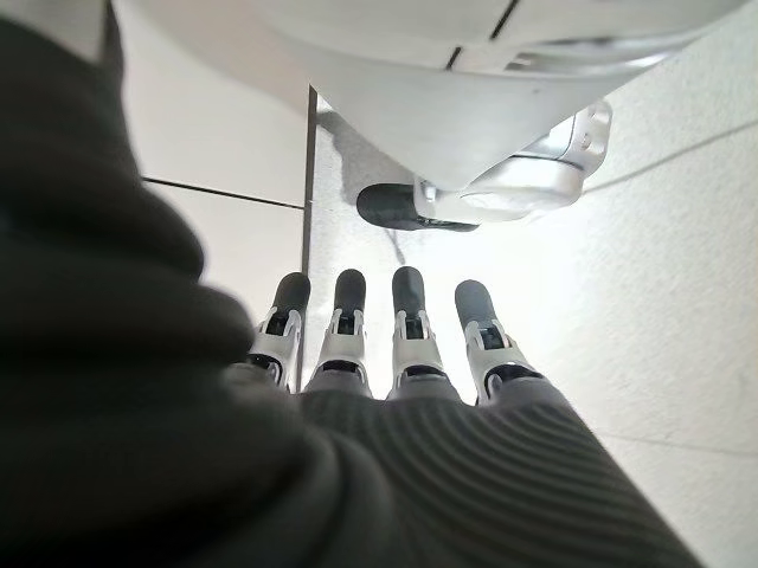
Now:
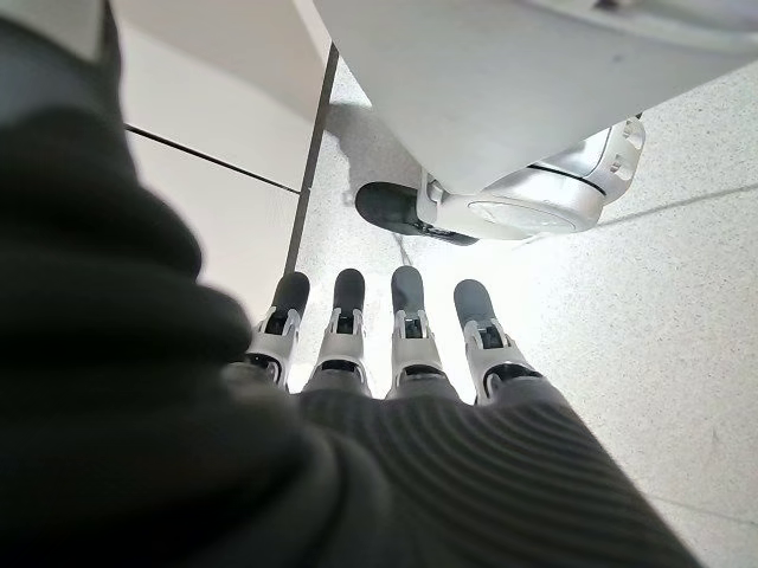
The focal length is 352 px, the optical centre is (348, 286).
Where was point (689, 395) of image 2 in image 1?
[710, 342]
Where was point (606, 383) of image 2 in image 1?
[627, 343]
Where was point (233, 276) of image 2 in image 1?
[254, 294]
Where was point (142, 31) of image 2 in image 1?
[145, 92]
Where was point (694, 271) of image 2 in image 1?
[696, 220]
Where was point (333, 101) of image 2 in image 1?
[320, 109]
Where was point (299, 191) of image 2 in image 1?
[302, 206]
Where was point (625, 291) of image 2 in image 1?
[631, 250]
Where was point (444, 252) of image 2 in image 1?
[448, 242]
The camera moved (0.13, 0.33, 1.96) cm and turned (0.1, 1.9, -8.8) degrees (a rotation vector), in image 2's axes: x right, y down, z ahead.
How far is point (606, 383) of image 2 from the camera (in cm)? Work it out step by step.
In image 1: (627, 343)
Lens distortion: small
With the camera's turn undone = (627, 343) rotated by (-0.1, -1.9, 8.8) degrees = (597, 382)
Parallax in x = 597 − 606 = -9 px, too small to triangulate
Depth by eye ≈ 46.1 cm
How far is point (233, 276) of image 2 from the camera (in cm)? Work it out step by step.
In image 1: (254, 294)
Lens distortion: small
With the camera's turn undone = (254, 294) rotated by (-0.1, -1.9, 8.8) degrees = (241, 279)
Parallax in x = 241 − 233 = 8 px, too small to triangulate
Depth by eye ≈ 34.8 cm
